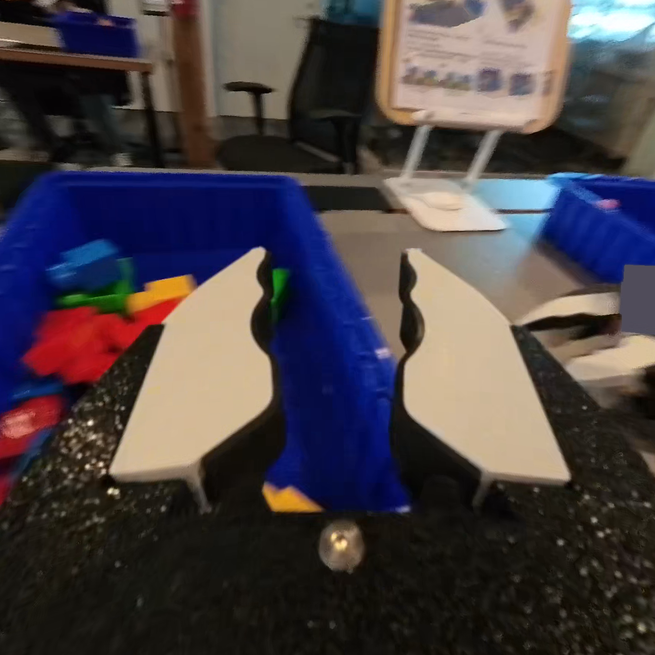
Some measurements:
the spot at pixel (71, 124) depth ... 2.1 meters.
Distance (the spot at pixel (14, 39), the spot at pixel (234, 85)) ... 0.8 meters.
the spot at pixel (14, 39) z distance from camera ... 1.4 meters.
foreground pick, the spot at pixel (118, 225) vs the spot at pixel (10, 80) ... The spot at pixel (118, 225).
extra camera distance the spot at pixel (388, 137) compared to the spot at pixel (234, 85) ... 1.8 meters.
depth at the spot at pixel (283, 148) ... 1.7 meters.
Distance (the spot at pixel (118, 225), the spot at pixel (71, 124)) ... 2.3 meters.
